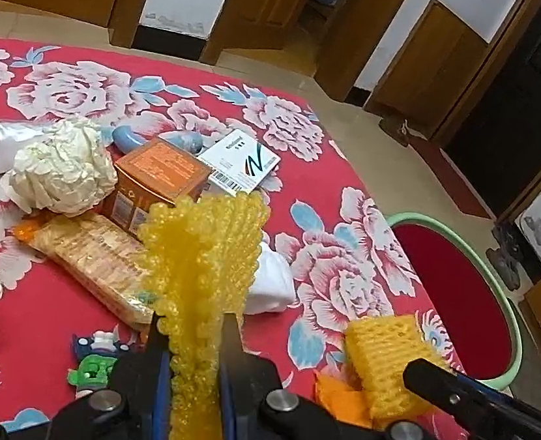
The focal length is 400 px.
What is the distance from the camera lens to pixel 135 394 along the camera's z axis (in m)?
0.077

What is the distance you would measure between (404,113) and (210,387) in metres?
2.858

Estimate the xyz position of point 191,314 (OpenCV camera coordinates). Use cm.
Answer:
(-1.8, 2.3, 9.2)

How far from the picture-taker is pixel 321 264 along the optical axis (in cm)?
31.1

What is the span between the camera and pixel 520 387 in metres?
1.292

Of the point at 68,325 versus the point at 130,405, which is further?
the point at 68,325

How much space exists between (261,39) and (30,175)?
97.98 inches

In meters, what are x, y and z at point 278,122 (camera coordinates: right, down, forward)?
(0.011, -0.112, 0.455)

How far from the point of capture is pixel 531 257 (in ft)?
7.035

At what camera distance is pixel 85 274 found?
0.184 meters

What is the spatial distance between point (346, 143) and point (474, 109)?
1.445m

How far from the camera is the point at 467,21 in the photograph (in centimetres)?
220.7

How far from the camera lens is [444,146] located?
290.6cm

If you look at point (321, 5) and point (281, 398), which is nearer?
point (281, 398)

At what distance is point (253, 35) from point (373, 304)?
232.5 centimetres

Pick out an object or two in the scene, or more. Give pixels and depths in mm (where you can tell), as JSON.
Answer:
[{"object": "yellow foam net", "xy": [204, 246]}, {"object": "orange box", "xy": [159, 181], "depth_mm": 220}, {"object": "snack wrapper", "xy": [94, 255], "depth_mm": 191}, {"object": "white wad", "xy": [273, 284], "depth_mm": 213}]

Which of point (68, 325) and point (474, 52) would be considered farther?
point (474, 52)

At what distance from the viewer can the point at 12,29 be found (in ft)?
4.455
